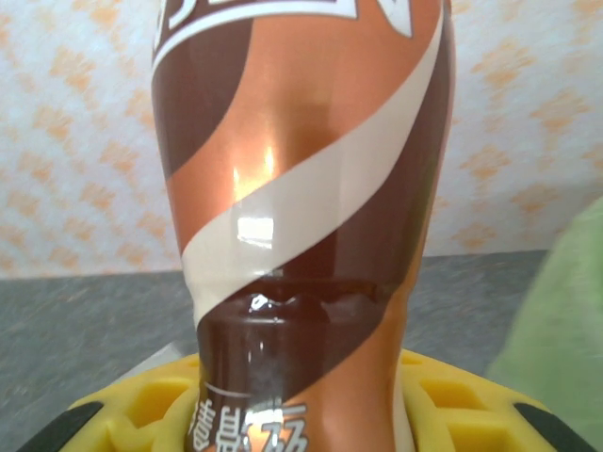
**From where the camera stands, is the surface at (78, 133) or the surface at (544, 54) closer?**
It's the surface at (544, 54).

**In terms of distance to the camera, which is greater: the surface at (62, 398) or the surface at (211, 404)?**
The surface at (62, 398).

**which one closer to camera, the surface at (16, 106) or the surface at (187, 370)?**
The surface at (187, 370) is closer.

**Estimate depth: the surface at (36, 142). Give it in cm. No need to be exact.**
52 centimetres or so.

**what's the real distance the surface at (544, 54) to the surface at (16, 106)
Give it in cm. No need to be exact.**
Close to 65 centimetres.

